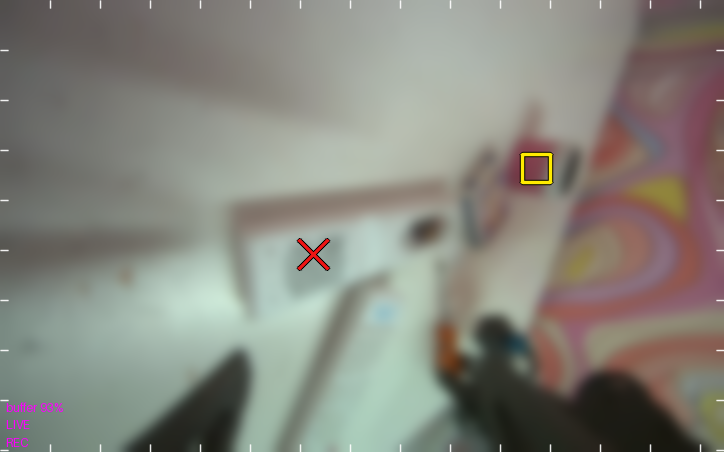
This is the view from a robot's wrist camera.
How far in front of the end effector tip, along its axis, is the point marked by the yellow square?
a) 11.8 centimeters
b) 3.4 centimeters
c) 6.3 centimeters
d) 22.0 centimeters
d) 22.0 centimeters
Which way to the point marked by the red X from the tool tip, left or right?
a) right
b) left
b) left
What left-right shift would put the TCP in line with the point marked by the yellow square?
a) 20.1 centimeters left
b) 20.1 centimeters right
b) 20.1 centimeters right
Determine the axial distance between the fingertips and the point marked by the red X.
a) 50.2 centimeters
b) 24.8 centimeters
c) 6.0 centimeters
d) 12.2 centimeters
c) 6.0 centimeters
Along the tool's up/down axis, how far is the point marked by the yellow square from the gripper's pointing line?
1.0 centimeters up
